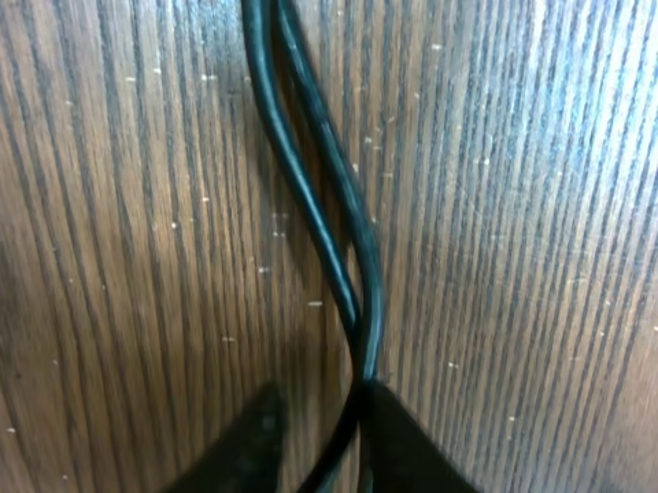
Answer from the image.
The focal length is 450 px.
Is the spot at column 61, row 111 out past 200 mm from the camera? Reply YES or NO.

NO

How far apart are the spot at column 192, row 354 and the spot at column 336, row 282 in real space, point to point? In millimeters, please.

41

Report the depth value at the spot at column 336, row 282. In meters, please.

0.099

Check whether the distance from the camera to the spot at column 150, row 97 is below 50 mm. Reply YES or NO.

NO

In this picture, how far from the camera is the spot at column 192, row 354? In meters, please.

0.110

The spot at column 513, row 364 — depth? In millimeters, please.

112

